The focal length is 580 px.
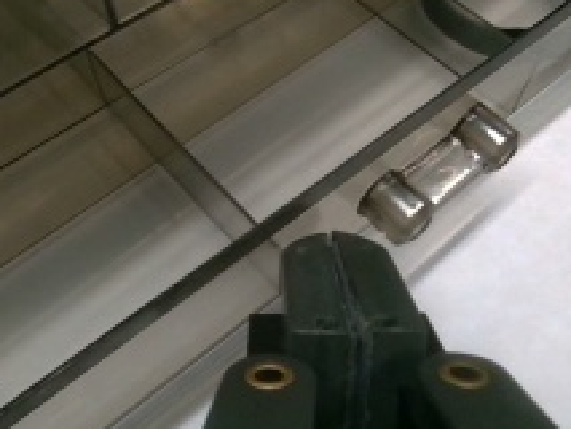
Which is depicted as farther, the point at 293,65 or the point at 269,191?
the point at 293,65

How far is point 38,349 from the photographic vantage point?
11.4 centimetres

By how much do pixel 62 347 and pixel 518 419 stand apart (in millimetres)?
88

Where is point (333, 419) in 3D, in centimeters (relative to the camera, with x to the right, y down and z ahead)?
(0.6, 2.6, 7.4)

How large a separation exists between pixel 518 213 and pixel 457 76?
0.137ft

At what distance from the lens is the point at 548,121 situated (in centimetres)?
14.6

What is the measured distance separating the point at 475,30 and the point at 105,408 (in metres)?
0.129

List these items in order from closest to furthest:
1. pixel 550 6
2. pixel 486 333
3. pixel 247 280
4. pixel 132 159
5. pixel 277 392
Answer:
pixel 277 392 → pixel 247 280 → pixel 486 333 → pixel 132 159 → pixel 550 6

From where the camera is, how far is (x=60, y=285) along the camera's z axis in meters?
0.121

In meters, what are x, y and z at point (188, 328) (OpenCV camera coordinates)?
(-0.015, 0.018, 0.091)

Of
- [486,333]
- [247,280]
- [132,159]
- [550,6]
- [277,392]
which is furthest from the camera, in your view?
[550,6]

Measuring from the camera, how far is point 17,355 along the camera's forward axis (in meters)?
0.113

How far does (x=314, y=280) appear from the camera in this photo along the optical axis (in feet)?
0.283

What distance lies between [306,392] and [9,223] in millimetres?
91

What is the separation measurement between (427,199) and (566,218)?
4.9cm

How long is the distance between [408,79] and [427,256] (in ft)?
0.167

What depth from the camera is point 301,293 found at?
0.082 meters

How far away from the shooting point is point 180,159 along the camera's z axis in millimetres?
129

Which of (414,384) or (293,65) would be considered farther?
(293,65)

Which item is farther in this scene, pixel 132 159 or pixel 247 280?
pixel 132 159

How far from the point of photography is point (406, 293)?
0.268 ft

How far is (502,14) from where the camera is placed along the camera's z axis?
16.5 cm

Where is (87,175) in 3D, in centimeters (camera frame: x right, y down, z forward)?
(-4.6, -0.9, 13.4)
